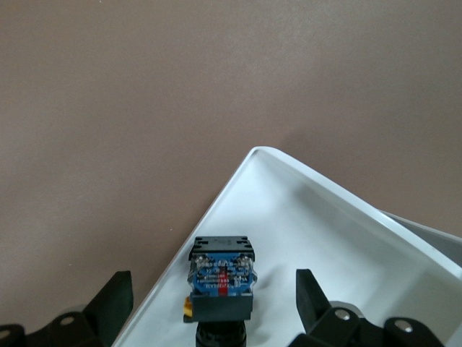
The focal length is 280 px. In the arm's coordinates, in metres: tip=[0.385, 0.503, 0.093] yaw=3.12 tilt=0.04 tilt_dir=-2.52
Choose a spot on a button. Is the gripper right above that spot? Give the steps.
Button: pixel (221, 278)
Going straight down, the gripper lands at: (214, 276)
Error right in the picture ≈ 0.004 m
Error up in the picture ≈ 0.007 m
Picture right, in the arm's axes = (cos(yaw), sin(yaw)) = (cos(3.12), sin(3.12)) = (-1.000, 0.022)
Picture up, in the arm's axes = (-sin(yaw), cos(yaw)) = (-0.022, -1.000)
Move = error right × picture right + error up × picture up = 0.004 × (-1.000, 0.022) + 0.007 × (-0.022, -1.000) = (-0.004, -0.007) m
Target = tip + move = (0.385, 0.503) + (-0.004, -0.007) = (0.381, 0.496) m
Distance to move = √((-0.004)² + (-0.007)²) = 0.008 m
Lined up (within 0.02 m)? 0.008 < 0.02, so yes
